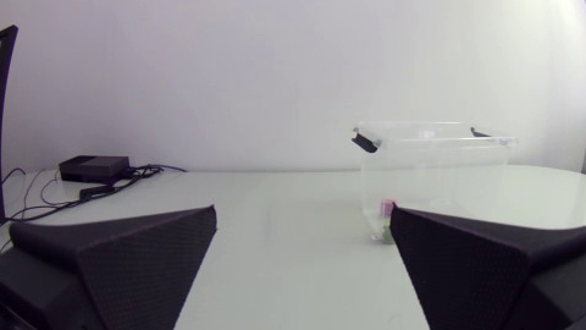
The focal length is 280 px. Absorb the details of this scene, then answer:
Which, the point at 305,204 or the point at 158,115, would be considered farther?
the point at 158,115

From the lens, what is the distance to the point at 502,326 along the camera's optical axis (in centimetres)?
4.2

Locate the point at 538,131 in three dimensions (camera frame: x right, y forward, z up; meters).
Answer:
(0.955, 0.755, 0.106)

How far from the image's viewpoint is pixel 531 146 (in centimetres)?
77.5

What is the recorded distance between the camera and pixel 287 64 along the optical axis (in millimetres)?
712

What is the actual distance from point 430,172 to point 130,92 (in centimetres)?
83.4

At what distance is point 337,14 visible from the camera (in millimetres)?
661

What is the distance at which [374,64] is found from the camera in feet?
2.31

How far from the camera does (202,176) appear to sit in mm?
765

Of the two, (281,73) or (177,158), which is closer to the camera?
(281,73)

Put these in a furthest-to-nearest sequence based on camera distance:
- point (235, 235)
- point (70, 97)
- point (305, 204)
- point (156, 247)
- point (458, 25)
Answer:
point (70, 97), point (458, 25), point (305, 204), point (235, 235), point (156, 247)

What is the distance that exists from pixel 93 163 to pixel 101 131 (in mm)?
142

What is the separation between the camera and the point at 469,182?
0.39m

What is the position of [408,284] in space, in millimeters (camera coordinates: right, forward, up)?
(151, 322, -162)

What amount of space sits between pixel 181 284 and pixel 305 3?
745mm

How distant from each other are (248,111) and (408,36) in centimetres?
50.7

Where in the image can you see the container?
[434, 137]

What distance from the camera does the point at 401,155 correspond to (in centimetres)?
36.8
